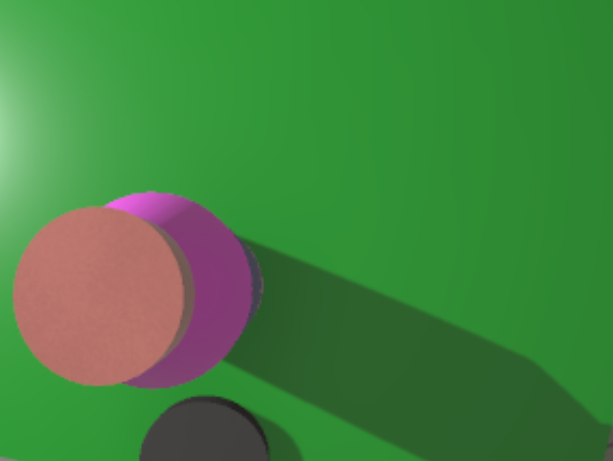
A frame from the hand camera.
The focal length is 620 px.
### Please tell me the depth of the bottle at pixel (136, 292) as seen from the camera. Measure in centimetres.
9.7 centimetres

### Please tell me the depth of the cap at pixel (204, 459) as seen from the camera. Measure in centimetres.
22.1 centimetres

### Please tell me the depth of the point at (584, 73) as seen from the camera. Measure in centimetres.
25.4 centimetres

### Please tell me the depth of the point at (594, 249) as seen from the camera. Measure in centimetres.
24.8 centimetres

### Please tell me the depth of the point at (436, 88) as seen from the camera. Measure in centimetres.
25.0 centimetres

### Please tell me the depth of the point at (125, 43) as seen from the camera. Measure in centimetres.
24.6 centimetres

